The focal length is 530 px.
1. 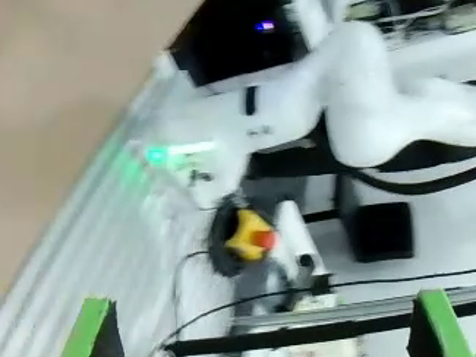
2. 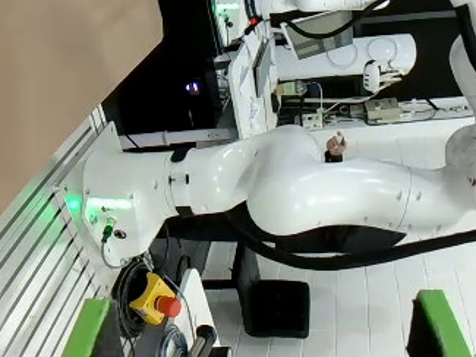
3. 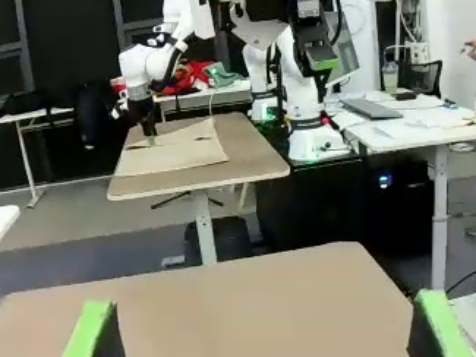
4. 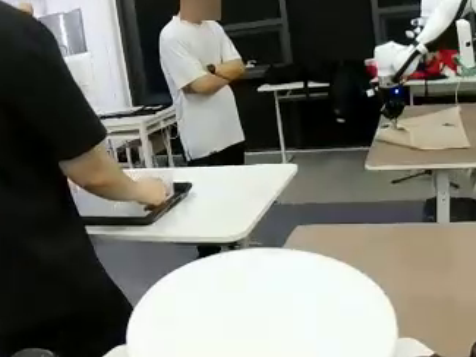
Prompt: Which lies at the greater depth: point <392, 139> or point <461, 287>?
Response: Point <392, 139>

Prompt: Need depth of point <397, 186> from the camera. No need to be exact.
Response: About 395 centimetres

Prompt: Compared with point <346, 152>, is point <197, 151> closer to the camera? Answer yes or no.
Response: Yes

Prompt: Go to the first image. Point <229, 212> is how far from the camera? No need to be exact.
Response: About 104 centimetres

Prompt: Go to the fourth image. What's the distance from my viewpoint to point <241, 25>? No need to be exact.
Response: About 522 centimetres

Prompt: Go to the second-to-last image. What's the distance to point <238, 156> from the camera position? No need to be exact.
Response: About 189 centimetres

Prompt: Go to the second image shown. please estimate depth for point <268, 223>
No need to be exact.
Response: About 77 centimetres

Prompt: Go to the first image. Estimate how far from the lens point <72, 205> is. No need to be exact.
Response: About 69 centimetres

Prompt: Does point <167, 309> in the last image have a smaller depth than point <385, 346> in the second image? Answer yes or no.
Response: Yes

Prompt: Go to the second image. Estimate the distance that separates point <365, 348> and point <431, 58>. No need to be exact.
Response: About 299 centimetres

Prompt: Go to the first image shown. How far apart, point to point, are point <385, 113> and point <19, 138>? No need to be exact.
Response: About 52 centimetres

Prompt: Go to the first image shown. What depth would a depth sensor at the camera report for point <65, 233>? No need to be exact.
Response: About 67 centimetres

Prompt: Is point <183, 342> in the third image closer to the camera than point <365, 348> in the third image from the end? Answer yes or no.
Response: Yes

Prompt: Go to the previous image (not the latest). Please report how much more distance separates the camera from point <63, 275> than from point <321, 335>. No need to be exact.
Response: About 228 centimetres

